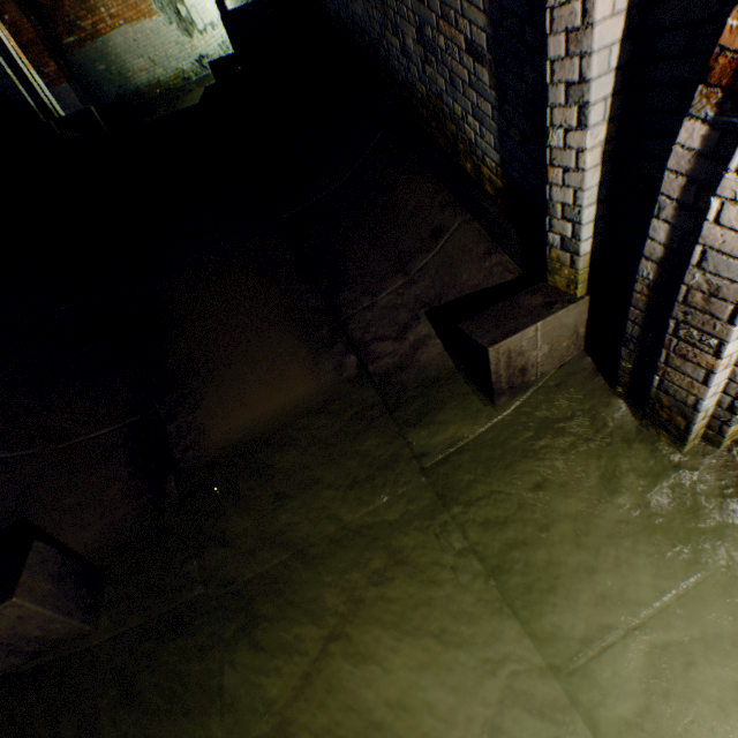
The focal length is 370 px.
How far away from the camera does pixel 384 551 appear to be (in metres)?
2.36

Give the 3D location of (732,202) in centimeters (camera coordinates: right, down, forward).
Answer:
(120, -55, 121)

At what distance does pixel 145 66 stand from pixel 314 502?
14.6 meters

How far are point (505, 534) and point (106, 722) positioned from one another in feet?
7.75

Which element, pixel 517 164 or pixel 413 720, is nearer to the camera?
pixel 413 720

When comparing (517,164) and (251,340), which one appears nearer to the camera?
(517,164)

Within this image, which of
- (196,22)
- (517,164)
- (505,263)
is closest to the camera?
(517,164)

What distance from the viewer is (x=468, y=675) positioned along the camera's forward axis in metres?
1.81

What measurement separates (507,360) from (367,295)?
56.0 inches

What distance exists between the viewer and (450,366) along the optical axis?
2842 millimetres

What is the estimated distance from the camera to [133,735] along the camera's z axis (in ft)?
6.23

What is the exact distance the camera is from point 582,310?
228 cm

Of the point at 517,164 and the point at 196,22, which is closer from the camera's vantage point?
the point at 517,164

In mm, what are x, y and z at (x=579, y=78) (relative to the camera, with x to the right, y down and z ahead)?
(922, -1271, 1617)

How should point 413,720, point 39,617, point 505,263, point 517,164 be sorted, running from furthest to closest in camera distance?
point 505,263 → point 517,164 → point 39,617 → point 413,720

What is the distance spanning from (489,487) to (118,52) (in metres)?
15.5

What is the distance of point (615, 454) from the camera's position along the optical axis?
2.10 m

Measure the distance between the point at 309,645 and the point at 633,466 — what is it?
2.06 meters

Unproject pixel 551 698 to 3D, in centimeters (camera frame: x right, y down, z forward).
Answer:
(83, 149, 167)

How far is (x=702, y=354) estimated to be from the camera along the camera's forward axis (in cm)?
155

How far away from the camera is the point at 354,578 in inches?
90.4

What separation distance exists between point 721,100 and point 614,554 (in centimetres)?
191

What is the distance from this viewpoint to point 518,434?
2490 millimetres
